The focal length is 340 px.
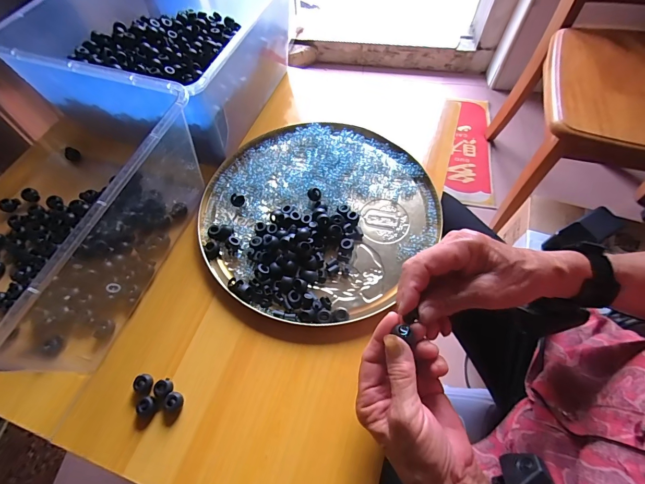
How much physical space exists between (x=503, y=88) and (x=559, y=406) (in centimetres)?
140.7

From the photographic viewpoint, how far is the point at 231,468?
0.990ft

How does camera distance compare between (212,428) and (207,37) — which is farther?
(207,37)

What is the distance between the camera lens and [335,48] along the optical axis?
1.388 metres

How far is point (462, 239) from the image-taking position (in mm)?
280

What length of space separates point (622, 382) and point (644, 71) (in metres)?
0.783

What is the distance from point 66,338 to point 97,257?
0.293ft

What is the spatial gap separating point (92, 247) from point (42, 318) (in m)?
0.085

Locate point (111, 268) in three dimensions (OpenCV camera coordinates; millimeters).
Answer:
(-240, 30, 384)

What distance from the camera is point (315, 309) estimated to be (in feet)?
1.176

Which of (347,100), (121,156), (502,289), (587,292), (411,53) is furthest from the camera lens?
(347,100)

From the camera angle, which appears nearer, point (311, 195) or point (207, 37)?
point (311, 195)

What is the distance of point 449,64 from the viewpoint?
136.0 centimetres

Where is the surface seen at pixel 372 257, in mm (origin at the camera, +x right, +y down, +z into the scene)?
(59, 19, 400)

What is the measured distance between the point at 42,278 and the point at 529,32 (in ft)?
5.025

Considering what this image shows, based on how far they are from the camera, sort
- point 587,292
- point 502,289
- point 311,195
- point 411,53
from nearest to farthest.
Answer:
point 502,289 < point 587,292 < point 311,195 < point 411,53

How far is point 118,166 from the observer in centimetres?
48.4

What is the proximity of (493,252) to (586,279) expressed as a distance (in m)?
0.098

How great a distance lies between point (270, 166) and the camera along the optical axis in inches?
18.29

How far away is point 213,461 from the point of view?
1.002 ft

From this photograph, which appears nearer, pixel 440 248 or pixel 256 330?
pixel 440 248

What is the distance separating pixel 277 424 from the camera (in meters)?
0.317

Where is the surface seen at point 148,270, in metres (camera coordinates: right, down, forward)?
(-0.201, 0.034, 0.390)
